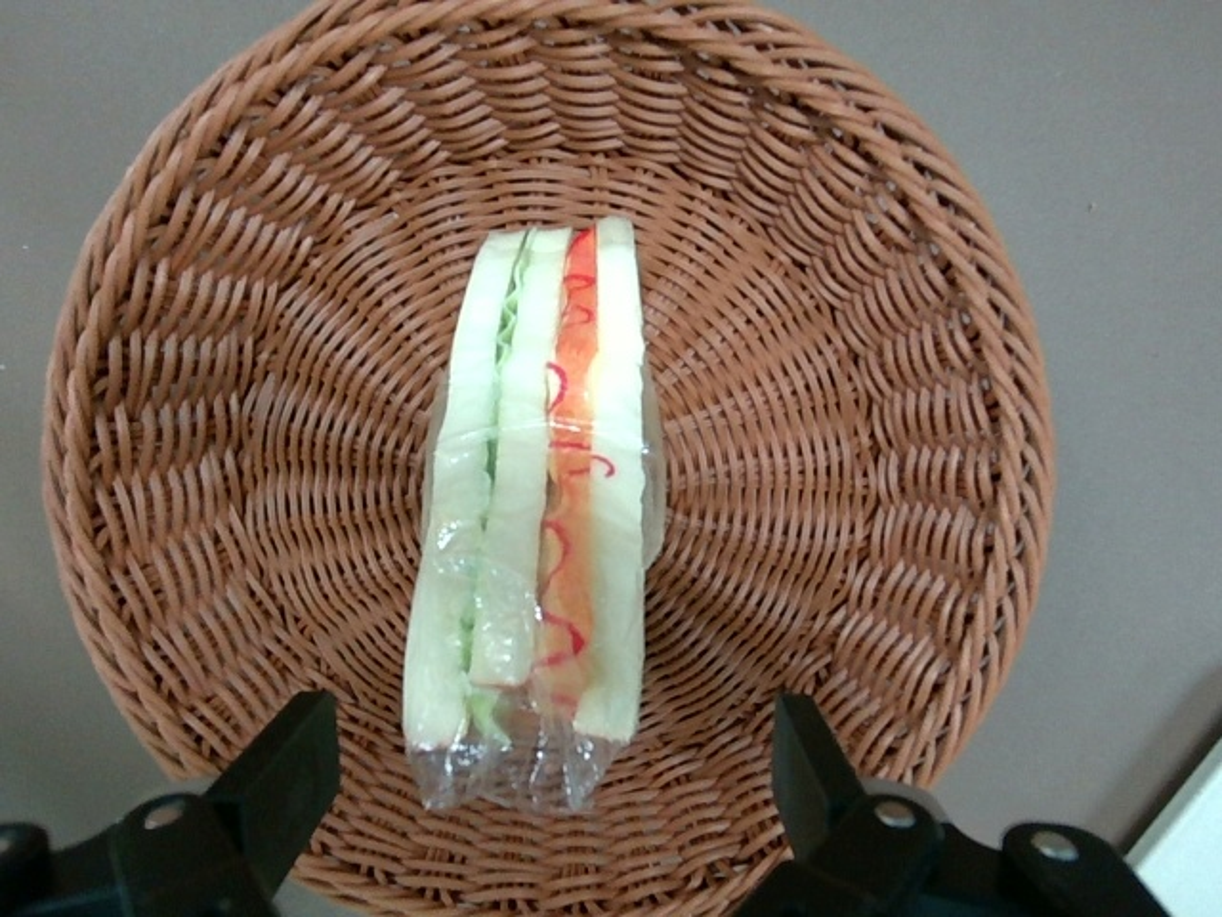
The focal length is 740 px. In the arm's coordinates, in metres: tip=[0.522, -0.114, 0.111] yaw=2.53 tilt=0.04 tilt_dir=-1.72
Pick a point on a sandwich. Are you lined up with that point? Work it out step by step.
Sandwich: at (535, 516)
Where the gripper would land: (561, 705)
Gap right in the picture ~ -0.005 m
Gap up in the picture ~ 0.040 m
Picture right, in the arm's axes = (cos(yaw), sin(yaw)) = (cos(2.53), sin(2.53)) = (-0.819, 0.574)
Picture up, in the arm's axes = (-sin(yaw), cos(yaw)) = (-0.574, -0.819)
Move = gap right * picture right + gap up * picture up = -0.005 * (-0.819, 0.574) + 0.040 * (-0.574, -0.819) = (-0.019, -0.036) m
New position = tip + move = (0.522, -0.114) + (-0.019, -0.036) = (0.503, -0.150) m
Distance to move = sqrt((-0.019)**2 + (-0.036)**2) = 0.041 m
Lined up (within 0.02 m)? 0.041 >= 0.02, so no
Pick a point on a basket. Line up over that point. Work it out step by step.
Basket: at (860, 381)
Where the gripper would land: (561, 705)
Gap right in the picture ~ 0.095 m
Gap up in the picture ~ 0.069 m
Picture right, in the arm's axes = (cos(yaw), sin(yaw)) = (cos(2.53), sin(2.53)) = (-0.819, 0.574)
Picture up, in the arm's axes = (-sin(yaw), cos(yaw)) = (-0.574, -0.819)
Move = gap right * picture right + gap up * picture up = 0.095 * (-0.819, 0.574) + 0.069 * (-0.574, -0.819) = (-0.117, -0.002) m
New position = tip + move = (0.522, -0.114) + (-0.117, -0.002) = (0.405, -0.116) m
Distance to move = sqrt((-0.117)**2 + (-0.002)**2) = 0.117 m
Lined up before the move (within 0.02 m)? 0.117 >= 0.02, so no
